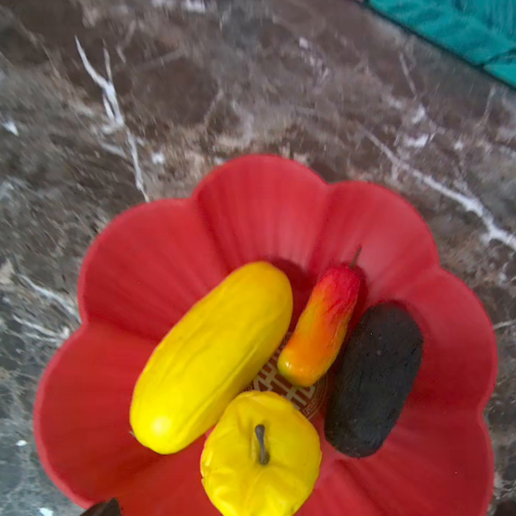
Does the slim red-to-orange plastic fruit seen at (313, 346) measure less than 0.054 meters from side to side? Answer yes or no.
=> Yes.
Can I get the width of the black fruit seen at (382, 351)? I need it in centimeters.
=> In reality, the black fruit seen at (382, 351) is 4.3 centimeters wide.
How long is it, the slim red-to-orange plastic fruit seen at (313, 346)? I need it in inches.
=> The real-world length of the slim red-to-orange plastic fruit seen at (313, 346) comes to approximately 3.7 inches.
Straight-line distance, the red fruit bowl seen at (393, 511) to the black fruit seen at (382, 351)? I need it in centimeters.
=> Measured in 3D, the distance from the red fruit bowl seen at (393, 511) to the black fruit seen at (382, 351) is 8.8 centimeters.
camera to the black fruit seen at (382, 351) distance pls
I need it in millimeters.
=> Along the camera's viewing axis, the black fruit seen at (382, 351) is 220 millimeters out.
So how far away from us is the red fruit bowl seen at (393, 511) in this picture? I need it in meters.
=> The camera is separated from the red fruit bowl seen at (393, 511) by 0.218 meters.
